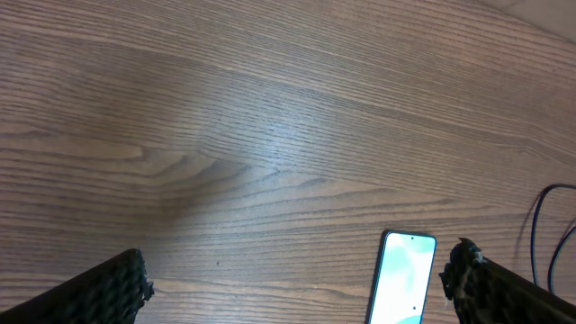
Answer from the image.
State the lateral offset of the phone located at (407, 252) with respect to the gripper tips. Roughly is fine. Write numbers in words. Six inches to the right.
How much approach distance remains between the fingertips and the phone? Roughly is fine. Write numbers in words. Eight inches.
